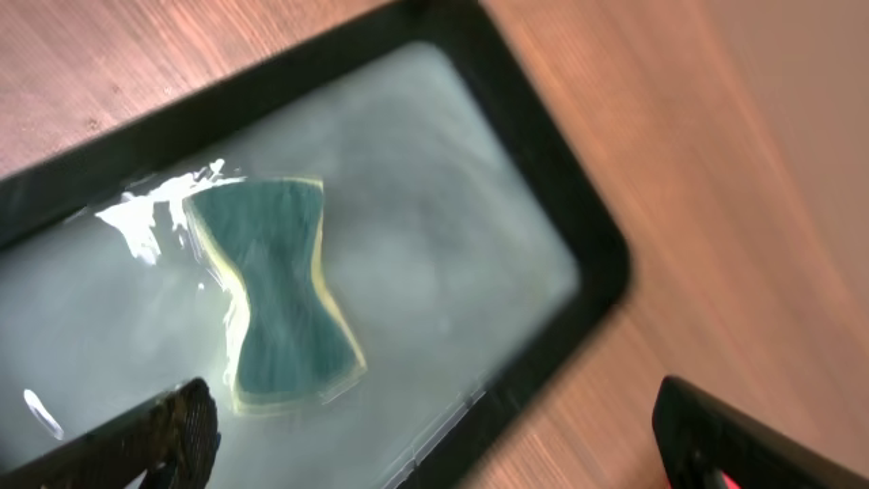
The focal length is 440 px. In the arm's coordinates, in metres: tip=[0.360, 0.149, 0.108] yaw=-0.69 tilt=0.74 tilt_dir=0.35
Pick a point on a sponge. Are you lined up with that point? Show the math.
Sponge: pixel (296, 360)
Where the gripper would land if lowered straight down: (338, 362)
Error right in the image ≈ -0.016 m
Error up in the image ≈ 0.001 m
Image right, in the arm's axes = (cos(yaw), sin(yaw)) = (cos(-0.69), sin(-0.69)) = (0.771, -0.637)
Image up, in the arm's axes = (-sin(yaw), cos(yaw)) = (0.637, 0.771)
Move = error right × image right + error up × image up = -0.016 × (0.771, -0.637) + 0.001 × (0.637, 0.771) = (-0.012, 0.011) m
New position = tip + move = (0.360, 0.149) + (-0.012, 0.011) = (0.348, 0.160) m
Distance to move = √((-0.012)² + 0.011²) = 0.016 m
Lined up (within 0.02 m)? 0.016 < 0.02, so yes
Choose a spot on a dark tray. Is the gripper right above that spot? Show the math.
Dark tray: pixel (83, 175)
Where the gripper would land if lowered straight down: (338, 362)
Error right in the image ≈ -0.093 m
Error up in the image ≈ 0.067 m
Image right, in the arm's axes = (cos(yaw), sin(yaw)) = (cos(-0.69), sin(-0.69)) = (0.771, -0.637)
Image up, in the arm's axes = (-sin(yaw), cos(yaw)) = (0.637, 0.771)
Move = error right × image right + error up × image up = -0.093 × (0.771, -0.637) + 0.067 × (0.637, 0.771) = (-0.029, 0.111) m
New position = tip + move = (0.360, 0.149) + (-0.029, 0.111) = (0.331, 0.260) m
Distance to move = √((-0.029)² + 0.111²) = 0.115 m
Lined up (within 0.02 m)? 0.115 ≥ 0.02, so no
